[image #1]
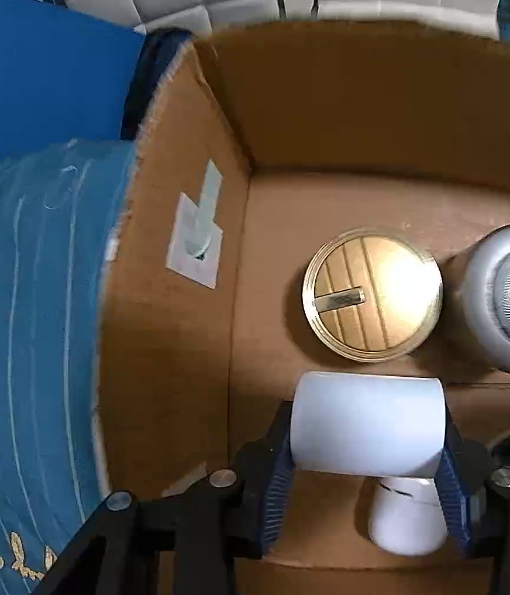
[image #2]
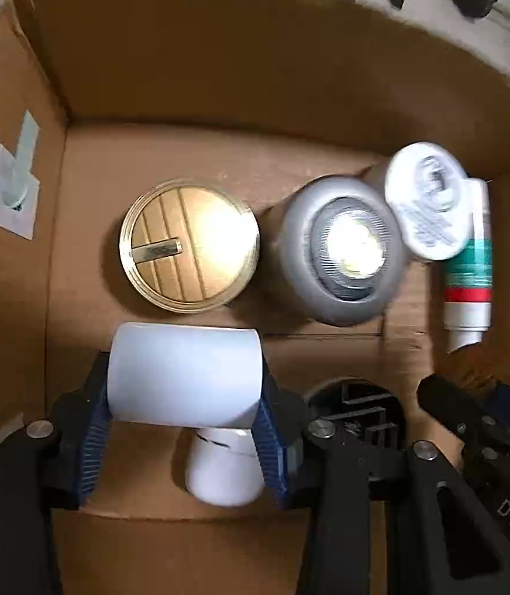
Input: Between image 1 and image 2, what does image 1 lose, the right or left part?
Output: Right
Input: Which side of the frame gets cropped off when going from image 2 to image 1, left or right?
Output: Right
